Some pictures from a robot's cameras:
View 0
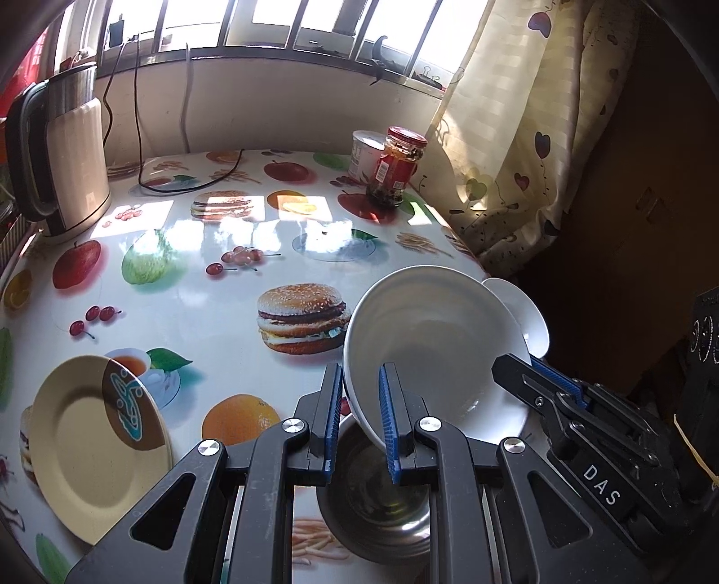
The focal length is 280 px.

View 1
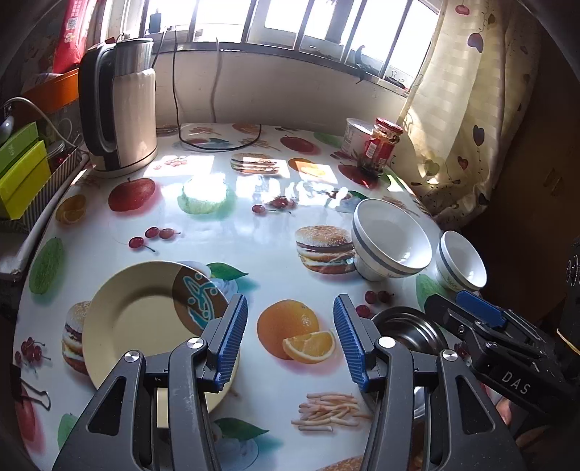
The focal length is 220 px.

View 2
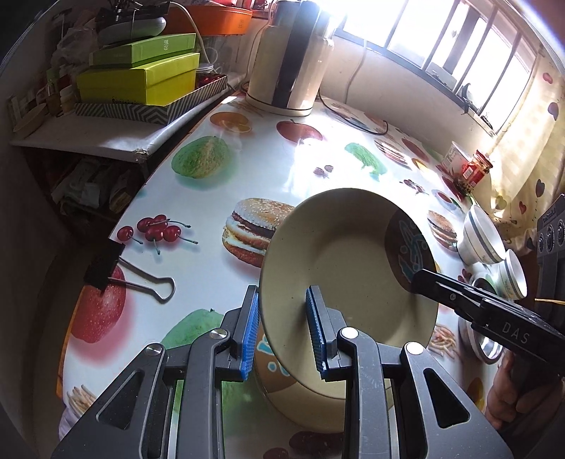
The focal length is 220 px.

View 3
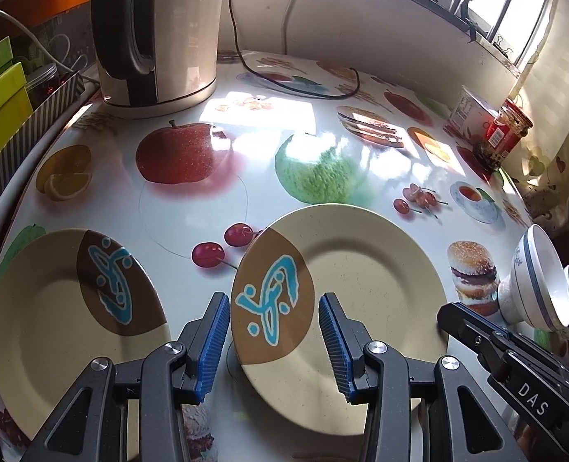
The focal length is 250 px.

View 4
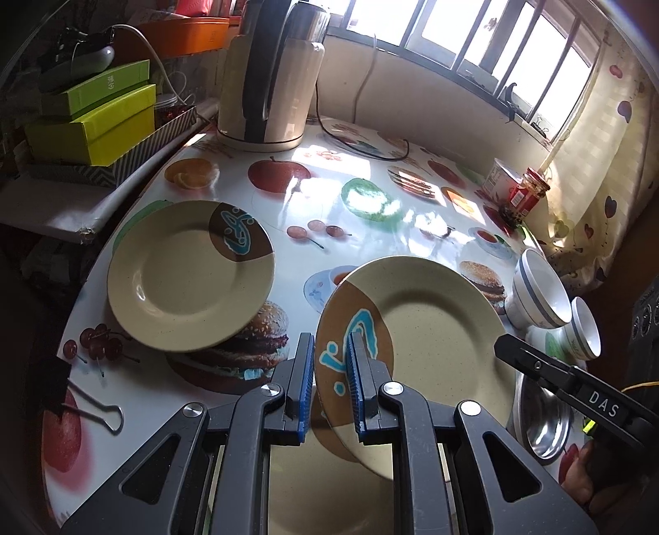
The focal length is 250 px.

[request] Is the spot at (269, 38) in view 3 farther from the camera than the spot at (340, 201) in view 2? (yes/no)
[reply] yes
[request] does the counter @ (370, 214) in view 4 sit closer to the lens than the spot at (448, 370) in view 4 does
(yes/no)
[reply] no
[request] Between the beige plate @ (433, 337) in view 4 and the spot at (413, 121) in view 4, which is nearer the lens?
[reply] the beige plate @ (433, 337) in view 4
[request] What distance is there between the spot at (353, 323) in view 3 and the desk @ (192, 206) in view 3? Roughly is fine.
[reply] 0.13 meters
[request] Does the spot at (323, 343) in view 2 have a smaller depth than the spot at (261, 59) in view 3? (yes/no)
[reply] yes
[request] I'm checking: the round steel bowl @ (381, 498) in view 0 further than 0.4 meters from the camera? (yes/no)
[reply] no
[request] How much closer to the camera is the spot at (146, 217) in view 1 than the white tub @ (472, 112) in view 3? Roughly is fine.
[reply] 0.08 meters
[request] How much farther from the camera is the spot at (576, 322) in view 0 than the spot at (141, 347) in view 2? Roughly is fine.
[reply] 0.63 meters
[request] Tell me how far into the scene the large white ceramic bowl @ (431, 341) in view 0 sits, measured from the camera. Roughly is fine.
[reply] 0.16 meters
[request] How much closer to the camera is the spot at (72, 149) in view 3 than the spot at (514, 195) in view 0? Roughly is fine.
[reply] 0.40 meters
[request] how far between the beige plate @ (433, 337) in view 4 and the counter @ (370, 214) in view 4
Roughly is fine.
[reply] 0.19 meters
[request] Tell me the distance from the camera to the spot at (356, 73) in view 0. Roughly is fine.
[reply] 0.44 meters
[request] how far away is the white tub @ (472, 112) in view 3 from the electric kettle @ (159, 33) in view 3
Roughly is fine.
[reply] 0.49 meters
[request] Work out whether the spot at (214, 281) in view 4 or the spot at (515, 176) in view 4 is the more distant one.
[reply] the spot at (515, 176) in view 4
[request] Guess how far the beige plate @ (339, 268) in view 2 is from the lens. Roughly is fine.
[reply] 0.14 meters
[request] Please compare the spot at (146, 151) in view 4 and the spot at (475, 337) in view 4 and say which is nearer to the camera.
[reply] the spot at (475, 337) in view 4
